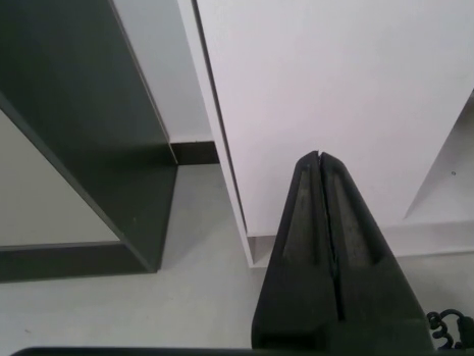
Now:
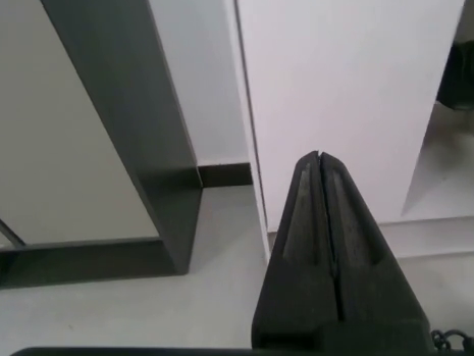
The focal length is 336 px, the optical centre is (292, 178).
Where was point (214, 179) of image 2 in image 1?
[191, 156]
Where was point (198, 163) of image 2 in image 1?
[170, 140]
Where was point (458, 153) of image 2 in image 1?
[470, 139]
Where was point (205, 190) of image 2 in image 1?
[180, 168]
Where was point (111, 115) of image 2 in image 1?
[33, 112]
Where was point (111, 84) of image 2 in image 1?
[30, 66]
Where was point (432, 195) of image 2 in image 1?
[440, 193]
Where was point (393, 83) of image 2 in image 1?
[417, 82]
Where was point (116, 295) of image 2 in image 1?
[80, 292]
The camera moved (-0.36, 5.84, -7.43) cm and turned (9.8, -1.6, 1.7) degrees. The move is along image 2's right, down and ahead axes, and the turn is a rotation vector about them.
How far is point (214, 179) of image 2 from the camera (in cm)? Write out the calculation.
Match in image 1: (191, 156)
Lens distortion: small
Without the rotation = (191, 156) rotated by (-9.8, 1.6, -1.7) degrees = (201, 216)
Shift in y = 216 - 179 = 37 px
Pixels from centre = 216 - 178 = 38 px
Depth = (focal length · move down - pixels from centre · move ahead) / shift = (336 · 5.84 - 38 · (-7.43)) / 37 = (1962.24 - (-282.34)) / 37 = 2244.58 / 37 = 60.7 cm
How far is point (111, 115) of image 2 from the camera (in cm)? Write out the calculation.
Match in image 1: (33, 112)
Lens distortion: small
Without the rotation = (33, 112) rotated by (-9.8, 1.6, -1.7) degrees = (51, 178)
Shift in y = 178 - 115 = 63 px
Pixels from centre = 178 - 178 = 0 px
Depth = (focal length · move down - pixels from centre · move ahead) / shift = (336 · 5.84 - 0 · (-7.43)) / 63 = (1962.24 - 0) / 63 = 1962.24 / 63 = 31.1 cm
